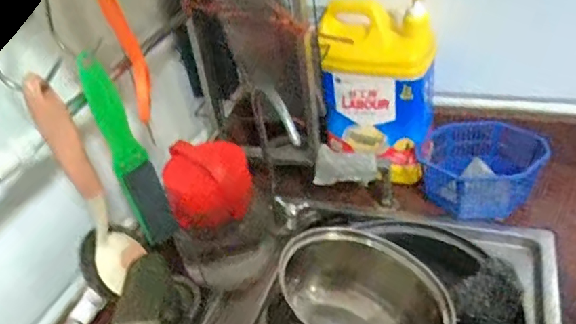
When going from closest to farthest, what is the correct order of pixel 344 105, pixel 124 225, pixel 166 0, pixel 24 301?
pixel 24 301 < pixel 124 225 < pixel 166 0 < pixel 344 105

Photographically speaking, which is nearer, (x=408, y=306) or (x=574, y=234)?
(x=408, y=306)

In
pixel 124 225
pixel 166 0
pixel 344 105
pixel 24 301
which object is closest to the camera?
pixel 24 301

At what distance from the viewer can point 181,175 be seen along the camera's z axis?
540mm

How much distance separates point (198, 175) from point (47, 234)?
0.501 ft

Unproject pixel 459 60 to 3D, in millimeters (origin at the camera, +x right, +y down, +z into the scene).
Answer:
(314, -185, 922)

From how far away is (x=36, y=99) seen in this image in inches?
15.34

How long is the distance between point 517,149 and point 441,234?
0.179 meters

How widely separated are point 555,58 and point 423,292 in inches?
16.18

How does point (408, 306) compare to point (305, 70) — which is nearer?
point (408, 306)

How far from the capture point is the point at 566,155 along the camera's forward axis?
73.8cm

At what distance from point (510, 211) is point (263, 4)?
1.369ft

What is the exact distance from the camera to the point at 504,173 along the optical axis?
73.0 centimetres

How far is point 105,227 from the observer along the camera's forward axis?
18.34 inches

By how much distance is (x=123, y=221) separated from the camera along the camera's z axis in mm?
538

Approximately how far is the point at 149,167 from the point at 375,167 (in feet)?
0.959

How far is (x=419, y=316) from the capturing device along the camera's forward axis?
0.550 m

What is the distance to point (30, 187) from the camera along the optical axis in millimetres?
452

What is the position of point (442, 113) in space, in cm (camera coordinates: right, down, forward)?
(23.9, -7.5, 77.9)

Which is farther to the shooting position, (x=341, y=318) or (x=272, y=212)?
(x=272, y=212)

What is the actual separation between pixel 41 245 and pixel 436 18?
64.0 centimetres

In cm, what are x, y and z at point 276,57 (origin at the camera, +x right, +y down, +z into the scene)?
(-1.4, -13.2, 64.2)

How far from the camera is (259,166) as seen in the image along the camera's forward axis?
2.410ft
